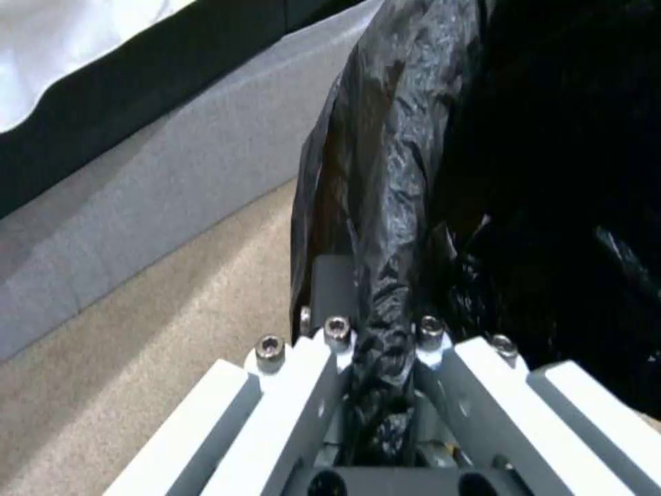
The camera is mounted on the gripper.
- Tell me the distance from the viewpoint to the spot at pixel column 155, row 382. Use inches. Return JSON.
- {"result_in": 17.0}
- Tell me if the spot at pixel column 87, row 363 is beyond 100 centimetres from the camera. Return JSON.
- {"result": false}
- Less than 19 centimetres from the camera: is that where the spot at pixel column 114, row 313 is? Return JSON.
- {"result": false}
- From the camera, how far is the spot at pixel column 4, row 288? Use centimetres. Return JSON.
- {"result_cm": 38.2}
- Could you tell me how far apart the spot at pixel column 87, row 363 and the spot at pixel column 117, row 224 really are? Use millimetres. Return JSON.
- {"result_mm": 144}
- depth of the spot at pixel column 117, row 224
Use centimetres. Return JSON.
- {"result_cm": 43.8}
